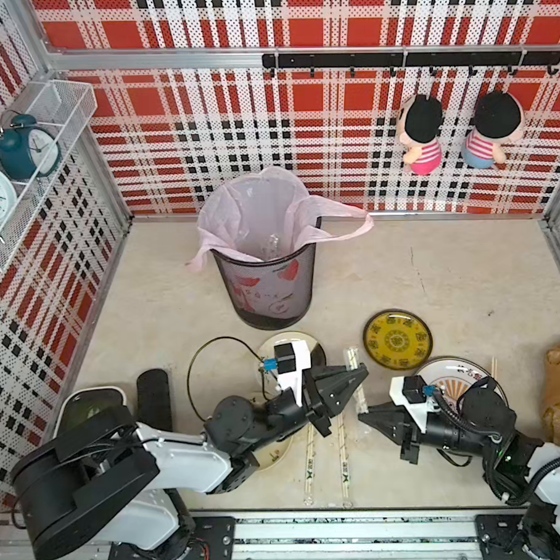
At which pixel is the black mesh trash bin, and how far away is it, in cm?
(267, 294), 89.1 cm
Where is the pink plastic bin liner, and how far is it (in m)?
(270, 214), 0.964 m
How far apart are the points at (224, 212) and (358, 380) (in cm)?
45.3
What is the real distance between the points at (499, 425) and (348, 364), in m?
0.22
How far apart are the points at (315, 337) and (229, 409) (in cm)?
40.9
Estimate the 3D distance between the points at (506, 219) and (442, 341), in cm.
46.5
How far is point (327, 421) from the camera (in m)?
0.64
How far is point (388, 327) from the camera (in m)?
1.01
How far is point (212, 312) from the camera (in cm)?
105.6
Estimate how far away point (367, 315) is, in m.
1.03
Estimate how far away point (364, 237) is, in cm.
81.1
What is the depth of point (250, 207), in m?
0.95
